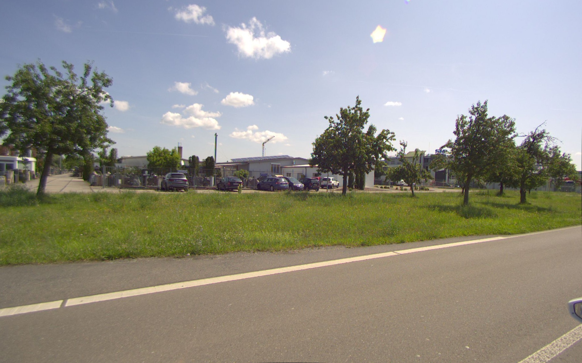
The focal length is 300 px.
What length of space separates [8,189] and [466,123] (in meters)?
22.9

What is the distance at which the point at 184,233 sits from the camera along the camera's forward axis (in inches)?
305

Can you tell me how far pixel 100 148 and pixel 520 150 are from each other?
969 inches

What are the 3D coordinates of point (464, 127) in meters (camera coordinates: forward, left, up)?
(17.68, -10.15, 3.22)

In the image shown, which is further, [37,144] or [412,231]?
[37,144]

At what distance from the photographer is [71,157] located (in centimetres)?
1135

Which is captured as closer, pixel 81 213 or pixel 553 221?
pixel 81 213

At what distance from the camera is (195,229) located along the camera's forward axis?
7.90 m

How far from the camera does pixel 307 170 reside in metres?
58.0

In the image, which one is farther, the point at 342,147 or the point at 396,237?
the point at 342,147

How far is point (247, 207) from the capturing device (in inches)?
480

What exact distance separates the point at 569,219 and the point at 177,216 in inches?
641

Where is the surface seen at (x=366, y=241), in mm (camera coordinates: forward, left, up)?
(7713, -1899, -1446)

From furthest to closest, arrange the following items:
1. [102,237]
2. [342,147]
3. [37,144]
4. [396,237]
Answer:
[342,147], [37,144], [396,237], [102,237]

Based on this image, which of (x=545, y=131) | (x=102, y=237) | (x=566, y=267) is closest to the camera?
(x=566, y=267)

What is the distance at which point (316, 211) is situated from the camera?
38.1 feet

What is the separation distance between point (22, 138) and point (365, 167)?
18.1 m

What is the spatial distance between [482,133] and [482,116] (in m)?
1.33

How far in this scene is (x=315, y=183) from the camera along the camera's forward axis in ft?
117

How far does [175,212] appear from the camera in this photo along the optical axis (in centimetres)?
954

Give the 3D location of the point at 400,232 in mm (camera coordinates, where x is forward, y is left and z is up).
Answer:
(8300, -2987, -1312)

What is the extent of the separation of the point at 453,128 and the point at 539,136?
8685mm

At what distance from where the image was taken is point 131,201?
12.3m
